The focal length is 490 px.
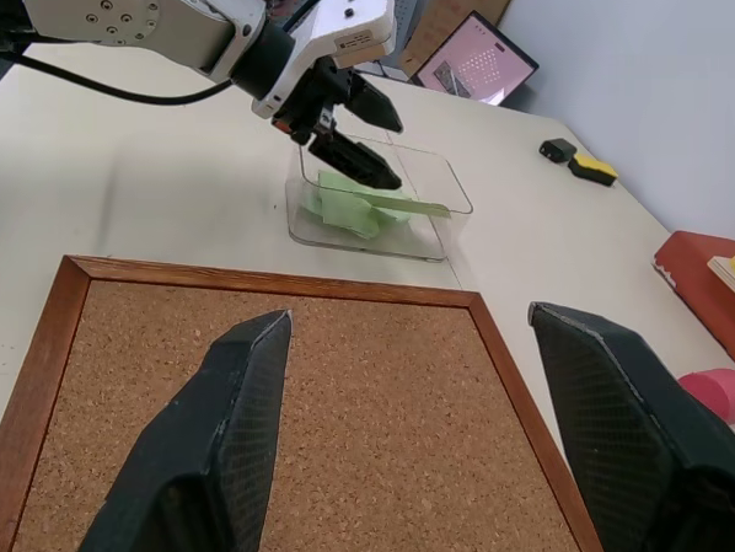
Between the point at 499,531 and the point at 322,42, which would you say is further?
the point at 322,42

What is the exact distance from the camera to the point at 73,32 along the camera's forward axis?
260mm

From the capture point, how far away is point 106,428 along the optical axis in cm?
22.9

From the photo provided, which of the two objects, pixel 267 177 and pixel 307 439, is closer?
pixel 307 439

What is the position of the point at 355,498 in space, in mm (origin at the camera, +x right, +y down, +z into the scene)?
(-6, 109, 236)

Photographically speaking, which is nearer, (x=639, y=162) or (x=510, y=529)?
(x=510, y=529)

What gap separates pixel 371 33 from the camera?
0.950ft

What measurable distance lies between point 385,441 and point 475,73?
951 mm

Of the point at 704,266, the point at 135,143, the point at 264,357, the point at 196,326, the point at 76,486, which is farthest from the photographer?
the point at 704,266

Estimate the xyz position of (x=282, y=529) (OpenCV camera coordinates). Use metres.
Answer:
(-0.038, 0.112, 0.214)

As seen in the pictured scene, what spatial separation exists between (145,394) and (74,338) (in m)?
0.052

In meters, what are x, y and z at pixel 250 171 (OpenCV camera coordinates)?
(-0.109, -0.097, 0.450)

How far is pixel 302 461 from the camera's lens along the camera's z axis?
0.241 metres

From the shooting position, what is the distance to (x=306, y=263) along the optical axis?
0.379 m

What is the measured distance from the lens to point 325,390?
0.277m

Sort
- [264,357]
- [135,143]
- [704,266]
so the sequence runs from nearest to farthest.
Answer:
[264,357]
[135,143]
[704,266]

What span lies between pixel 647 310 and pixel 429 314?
0.275 m

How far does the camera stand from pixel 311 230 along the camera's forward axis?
15.94 inches

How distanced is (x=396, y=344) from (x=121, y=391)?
165mm

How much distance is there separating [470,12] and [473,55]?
0.149 meters

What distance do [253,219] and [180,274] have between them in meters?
0.106

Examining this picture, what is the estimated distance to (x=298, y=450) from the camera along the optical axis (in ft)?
0.801

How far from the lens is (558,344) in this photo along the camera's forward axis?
0.089 metres
